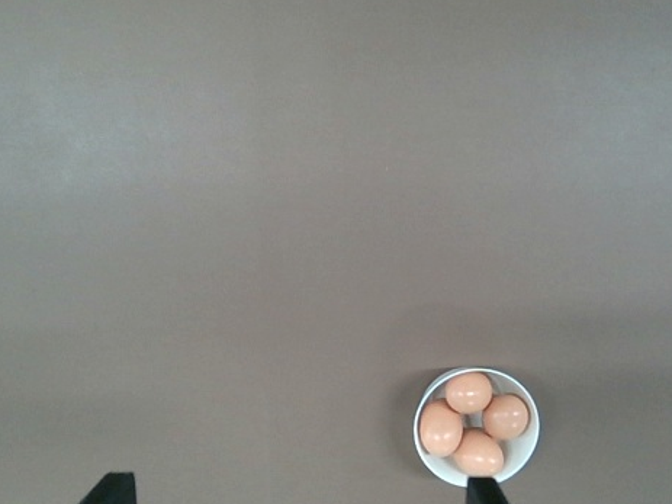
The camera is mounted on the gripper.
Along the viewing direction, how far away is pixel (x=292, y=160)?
Depth: 54.3 centimeters.
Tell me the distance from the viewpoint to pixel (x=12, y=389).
Looks like 57.1 centimeters.
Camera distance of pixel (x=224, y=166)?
54.5 centimeters, roughly.
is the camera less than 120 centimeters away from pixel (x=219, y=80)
yes
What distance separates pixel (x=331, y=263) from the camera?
Around 55.1 centimeters.
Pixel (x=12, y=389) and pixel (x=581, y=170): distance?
About 60.9 centimeters.
